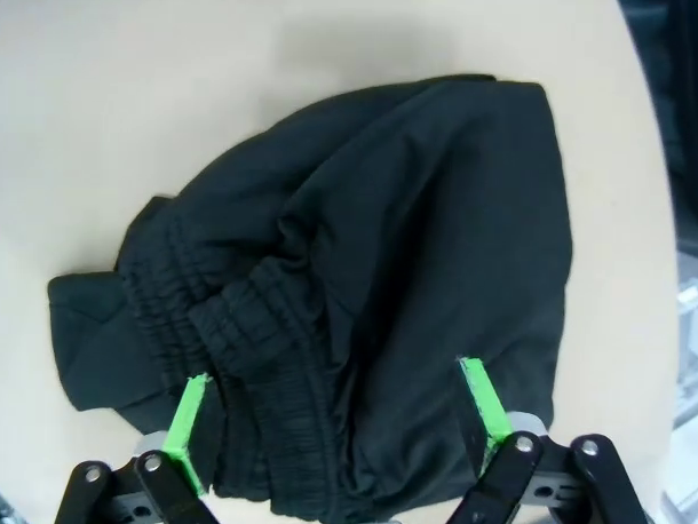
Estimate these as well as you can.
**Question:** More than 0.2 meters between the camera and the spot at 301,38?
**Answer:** no

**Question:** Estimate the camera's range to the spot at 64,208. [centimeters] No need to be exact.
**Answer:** 18 centimeters

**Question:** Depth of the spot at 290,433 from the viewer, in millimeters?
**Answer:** 170 millimeters

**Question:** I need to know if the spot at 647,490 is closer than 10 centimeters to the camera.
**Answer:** no

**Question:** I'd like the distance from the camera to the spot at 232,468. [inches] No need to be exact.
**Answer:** 7 inches

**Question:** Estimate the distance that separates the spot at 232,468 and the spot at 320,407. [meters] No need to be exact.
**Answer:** 0.06 meters

